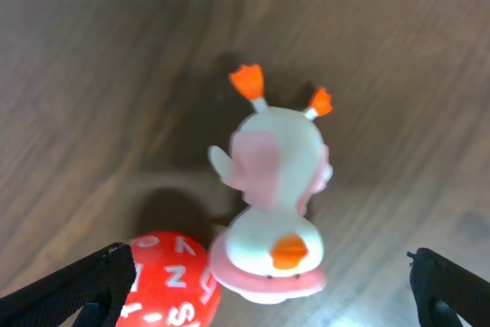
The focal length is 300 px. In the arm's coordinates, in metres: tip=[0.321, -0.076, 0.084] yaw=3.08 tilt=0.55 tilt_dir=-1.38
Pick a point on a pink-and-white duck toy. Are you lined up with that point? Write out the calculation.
Pink-and-white duck toy: at (271, 190)
Spot straight below the gripper: (283, 245)
Offset right in the picture ≈ -0.006 m
Offset up in the picture ≈ 0.026 m
Picture right, in the arm's axes = (cos(yaw), sin(yaw)) = (cos(3.08), sin(3.08)) = (-0.998, 0.062)
Picture up, in the arm's axes = (-sin(yaw), cos(yaw)) = (-0.062, -0.998)
Move = offset right × picture right + offset up × picture up = -0.006 × (-0.998, 0.062) + 0.026 × (-0.062, -0.998) = (0.004, -0.026) m
Goal = tip + move = (0.321, -0.076) + (0.004, -0.026) = (0.325, -0.102) m
Distance to move = √(0.004² + (-0.026)²) = 0.026 m
Lined up (within 0.02 m)? 0.026 ≥ 0.02, so no
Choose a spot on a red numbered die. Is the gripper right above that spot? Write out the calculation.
Red numbered die: at (167, 282)
Spot straight below the gripper: (283, 245)
Offset right in the picture ≈ -0.055 m
Offset up in the picture ≈ -0.018 m
Picture right, in the arm's axes = (cos(yaw), sin(yaw)) = (cos(3.08), sin(3.08)) = (-0.998, 0.062)
Picture up, in the arm's axes = (-sin(yaw), cos(yaw)) = (-0.062, -0.998)
Move = offset right × picture right + offset up × picture up = -0.055 × (-0.998, 0.062) + (-0.018) × (-0.062, -0.998) = (0.056, 0.015) m
Goal = tip + move = (0.321, -0.076) + (0.056, 0.015) = (0.377, -0.061) m
Distance to move = √(0.056² + 0.015²) = 0.058 m
Lined up (within 0.02 m)? 0.058 ≥ 0.02, so no
